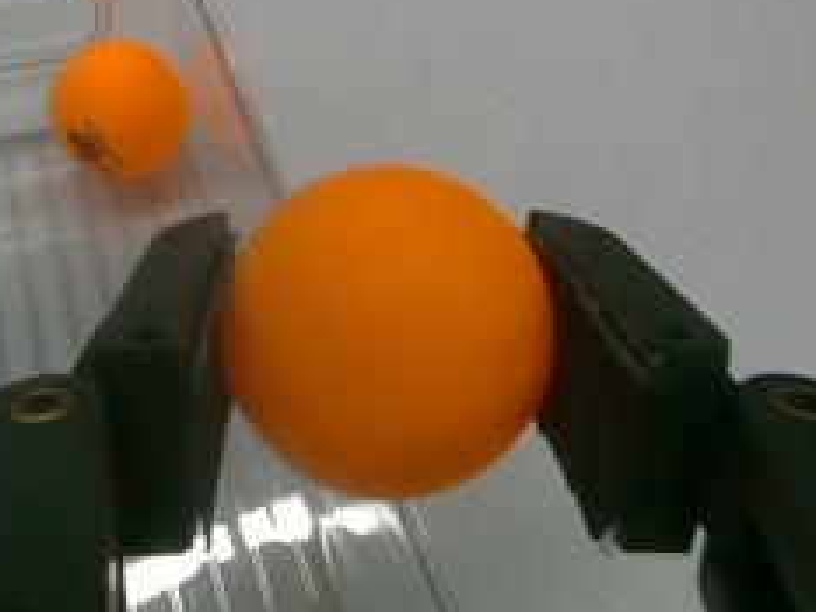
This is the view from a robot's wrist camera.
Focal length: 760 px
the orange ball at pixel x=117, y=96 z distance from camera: 21.2 cm
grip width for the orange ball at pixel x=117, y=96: 3.7 cm
